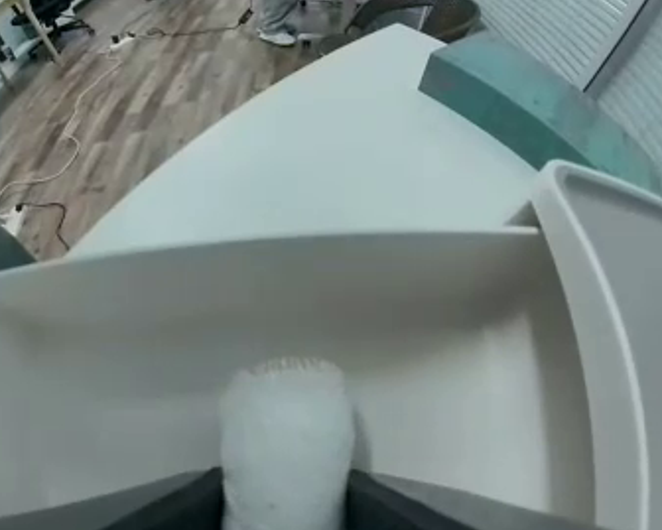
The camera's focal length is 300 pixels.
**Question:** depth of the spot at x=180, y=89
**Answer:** I'd estimate 169.2cm.

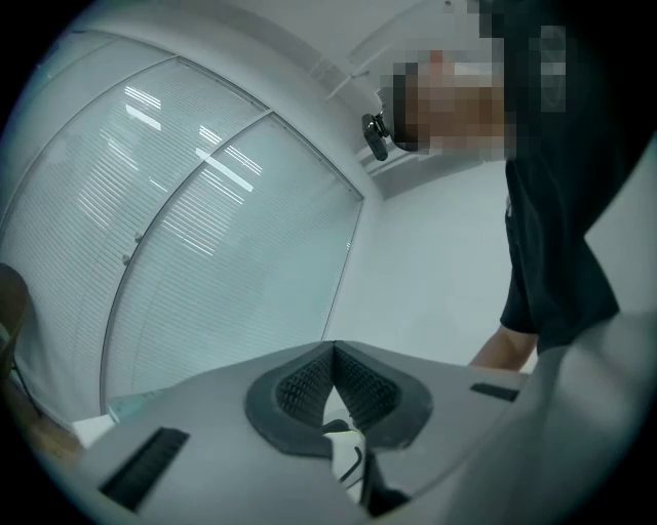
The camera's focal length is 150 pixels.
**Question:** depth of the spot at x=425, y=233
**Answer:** I'd estimate 109.9cm.

